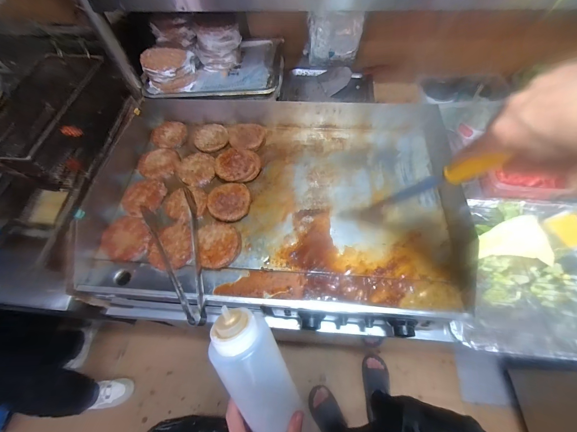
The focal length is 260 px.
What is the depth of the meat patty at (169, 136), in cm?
71.2
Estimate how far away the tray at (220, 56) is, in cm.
67.7
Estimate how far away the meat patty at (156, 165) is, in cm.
65.6
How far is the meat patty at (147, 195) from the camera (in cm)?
61.1
